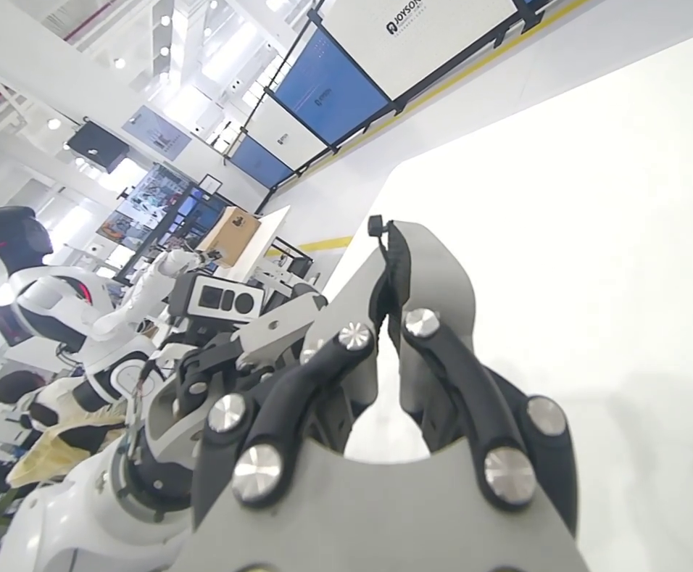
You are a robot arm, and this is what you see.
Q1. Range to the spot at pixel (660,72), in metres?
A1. 0.254 metres.

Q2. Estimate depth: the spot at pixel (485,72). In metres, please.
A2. 2.032 metres.

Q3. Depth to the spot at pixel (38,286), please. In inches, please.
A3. The depth is 48.3 inches.

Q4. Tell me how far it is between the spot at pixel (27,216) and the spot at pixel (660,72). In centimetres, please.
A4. About 180.6 centimetres.

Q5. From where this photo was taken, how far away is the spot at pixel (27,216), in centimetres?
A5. That's 136.8 centimetres.

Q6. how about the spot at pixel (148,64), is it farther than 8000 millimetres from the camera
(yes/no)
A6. no

